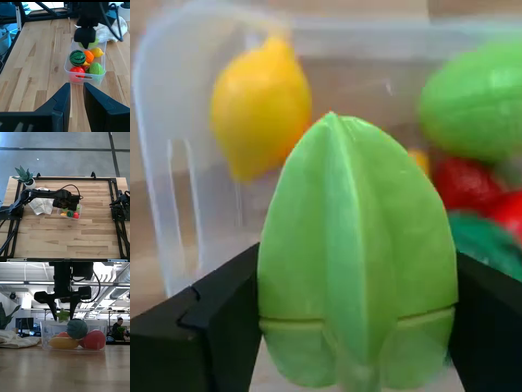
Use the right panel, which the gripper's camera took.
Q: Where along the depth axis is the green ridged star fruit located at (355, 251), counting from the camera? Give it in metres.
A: Depth: 0.075 metres.
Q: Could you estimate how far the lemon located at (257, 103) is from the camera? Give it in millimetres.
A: Looks like 141 millimetres.
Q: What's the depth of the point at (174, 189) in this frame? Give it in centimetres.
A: Somewhere near 19.2 centimetres.
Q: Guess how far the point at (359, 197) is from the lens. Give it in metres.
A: Roughly 0.074 metres from the viewpoint.
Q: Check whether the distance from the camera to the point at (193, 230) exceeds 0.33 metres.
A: No.
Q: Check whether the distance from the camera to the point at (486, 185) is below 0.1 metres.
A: No.
